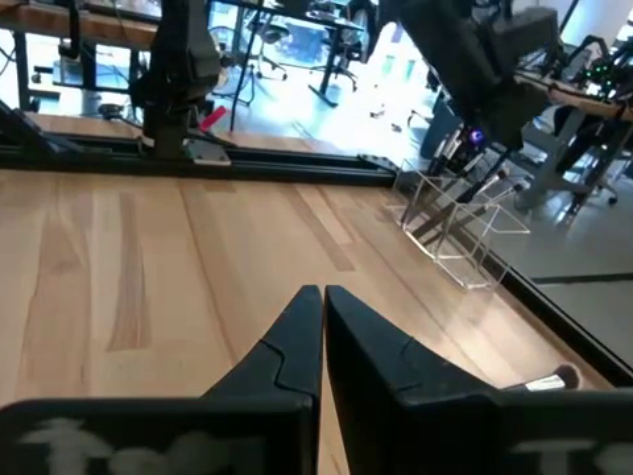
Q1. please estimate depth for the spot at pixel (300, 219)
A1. ~533 mm

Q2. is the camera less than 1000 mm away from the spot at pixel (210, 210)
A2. yep

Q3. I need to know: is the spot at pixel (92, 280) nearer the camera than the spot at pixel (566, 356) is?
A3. yep

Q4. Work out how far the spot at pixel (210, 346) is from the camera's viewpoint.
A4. ~327 mm

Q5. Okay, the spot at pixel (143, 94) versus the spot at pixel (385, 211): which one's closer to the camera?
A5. the spot at pixel (143, 94)

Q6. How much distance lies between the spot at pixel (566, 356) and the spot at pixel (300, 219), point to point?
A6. ~316 mm

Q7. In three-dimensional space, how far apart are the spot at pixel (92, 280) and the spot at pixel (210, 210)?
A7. ~173 mm

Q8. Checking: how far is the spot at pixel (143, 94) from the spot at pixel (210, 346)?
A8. ~324 mm

